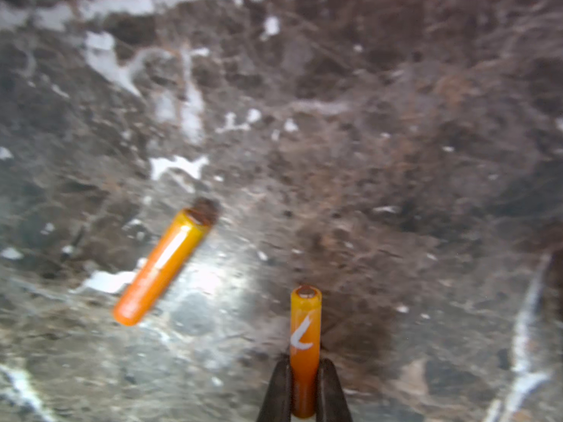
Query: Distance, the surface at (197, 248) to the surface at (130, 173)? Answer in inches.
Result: 1.3
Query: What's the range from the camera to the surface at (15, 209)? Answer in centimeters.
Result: 10.0
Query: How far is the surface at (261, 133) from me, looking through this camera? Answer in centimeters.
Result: 8.6
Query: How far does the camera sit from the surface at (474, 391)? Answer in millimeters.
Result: 87
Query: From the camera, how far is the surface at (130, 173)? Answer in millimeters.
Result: 93
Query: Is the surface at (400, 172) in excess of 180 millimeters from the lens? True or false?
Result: false
